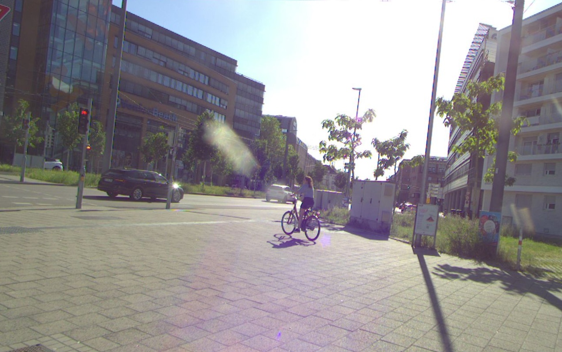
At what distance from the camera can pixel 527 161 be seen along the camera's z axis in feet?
136

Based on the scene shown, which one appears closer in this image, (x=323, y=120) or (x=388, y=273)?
(x=388, y=273)

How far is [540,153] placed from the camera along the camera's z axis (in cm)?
3961

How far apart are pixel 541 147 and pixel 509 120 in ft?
110

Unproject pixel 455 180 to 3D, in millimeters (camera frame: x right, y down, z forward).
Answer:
(27592, 656, 65946)

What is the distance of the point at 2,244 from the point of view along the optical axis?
24.7 feet

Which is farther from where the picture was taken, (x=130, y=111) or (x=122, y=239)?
(x=130, y=111)

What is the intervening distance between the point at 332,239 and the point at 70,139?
39.6 m

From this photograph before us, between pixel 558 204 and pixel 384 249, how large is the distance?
35114 mm

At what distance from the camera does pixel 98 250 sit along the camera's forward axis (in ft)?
25.2

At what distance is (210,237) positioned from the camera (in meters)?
10.5

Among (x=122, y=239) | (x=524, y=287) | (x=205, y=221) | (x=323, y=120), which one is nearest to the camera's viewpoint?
(x=524, y=287)

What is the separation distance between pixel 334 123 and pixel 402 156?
10.5 metres

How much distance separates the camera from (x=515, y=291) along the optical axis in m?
6.96

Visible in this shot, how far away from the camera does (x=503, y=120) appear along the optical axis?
37.5 feet

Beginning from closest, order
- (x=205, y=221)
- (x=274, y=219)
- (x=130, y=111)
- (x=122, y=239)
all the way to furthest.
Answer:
(x=122, y=239) → (x=205, y=221) → (x=274, y=219) → (x=130, y=111)

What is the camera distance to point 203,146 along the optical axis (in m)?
36.5

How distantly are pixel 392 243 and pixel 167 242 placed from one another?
22.4ft

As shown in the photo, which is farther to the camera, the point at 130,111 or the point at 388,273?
the point at 130,111

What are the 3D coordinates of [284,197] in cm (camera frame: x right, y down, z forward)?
(41, 197, 4071)

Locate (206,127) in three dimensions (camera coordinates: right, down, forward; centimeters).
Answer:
(-604, -378, 3707)

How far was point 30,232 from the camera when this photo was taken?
8929 millimetres

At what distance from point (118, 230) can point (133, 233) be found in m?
0.45
